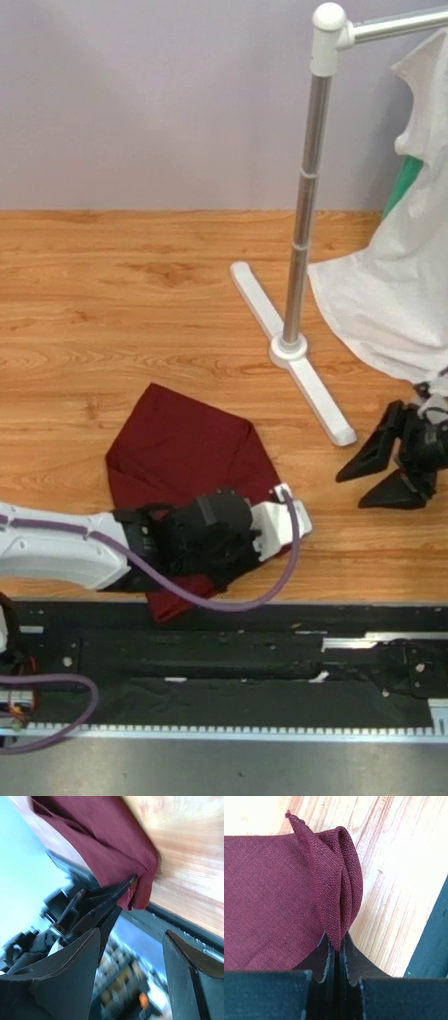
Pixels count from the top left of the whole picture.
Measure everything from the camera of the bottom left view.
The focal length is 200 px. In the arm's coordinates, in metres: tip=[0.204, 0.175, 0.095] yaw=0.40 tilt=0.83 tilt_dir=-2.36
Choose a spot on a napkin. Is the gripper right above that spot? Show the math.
Napkin: at (108, 843)
Going straight down, the gripper lands at: (201, 861)
Error right in the picture ≈ -0.117 m
Error up in the picture ≈ -0.059 m (as if seen from straight overhead; perspective puts the point's pixel above the landing spot)
Picture right, in the arm's axes = (cos(yaw), sin(yaw)) = (cos(0.40), sin(0.40)) = (0.921, 0.389)
Picture up, in the arm's axes = (-sin(yaw), cos(yaw)) = (-0.389, 0.921)
Move = error right * picture right + error up * picture up = -0.117 * (0.921, 0.389) + (-0.059) * (-0.389, 0.921) = (-0.085, -0.100) m
New position = tip + move = (0.204, 0.175) + (-0.085, -0.100) = (0.119, 0.075) m
Length of the move = sqrt((-0.085)^2 + (-0.100)^2) = 0.131 m
Lined up (within 0.02 m)? 0.131 >= 0.02, so no
